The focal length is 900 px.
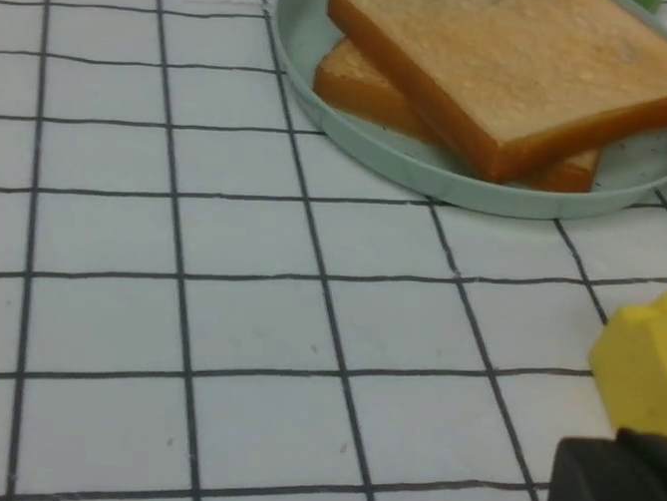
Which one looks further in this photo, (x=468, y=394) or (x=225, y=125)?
(x=225, y=125)

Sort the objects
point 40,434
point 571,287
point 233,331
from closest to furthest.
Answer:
point 40,434 < point 233,331 < point 571,287

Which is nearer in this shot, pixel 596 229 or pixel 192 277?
pixel 192 277

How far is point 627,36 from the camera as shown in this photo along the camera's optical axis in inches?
15.27

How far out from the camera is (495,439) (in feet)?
0.889

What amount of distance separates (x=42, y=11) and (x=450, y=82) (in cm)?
17.9

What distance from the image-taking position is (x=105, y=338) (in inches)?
10.49

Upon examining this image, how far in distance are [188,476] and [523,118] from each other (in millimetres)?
178

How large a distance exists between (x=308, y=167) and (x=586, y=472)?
0.823 feet

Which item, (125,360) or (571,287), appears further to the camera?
(571,287)

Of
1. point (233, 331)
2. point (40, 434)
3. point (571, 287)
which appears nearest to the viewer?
point (40, 434)

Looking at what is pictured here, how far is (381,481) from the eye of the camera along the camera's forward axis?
0.252 meters

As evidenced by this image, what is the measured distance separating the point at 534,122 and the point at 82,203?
0.535 feet

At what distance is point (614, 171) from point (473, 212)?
0.068m

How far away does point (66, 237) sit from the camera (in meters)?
0.293

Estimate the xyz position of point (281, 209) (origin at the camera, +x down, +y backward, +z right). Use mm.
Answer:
(-15, -326, -19)

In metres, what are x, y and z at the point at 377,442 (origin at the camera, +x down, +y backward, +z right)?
(0.056, -0.261, 0.013)

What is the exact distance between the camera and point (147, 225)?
30.5 cm

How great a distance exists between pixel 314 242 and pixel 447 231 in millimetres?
52

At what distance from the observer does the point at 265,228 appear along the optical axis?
317mm

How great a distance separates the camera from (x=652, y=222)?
0.365m

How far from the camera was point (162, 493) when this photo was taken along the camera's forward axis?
9.22 inches

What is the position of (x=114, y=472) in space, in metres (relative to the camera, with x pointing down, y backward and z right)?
(0.059, -0.235, -0.058)
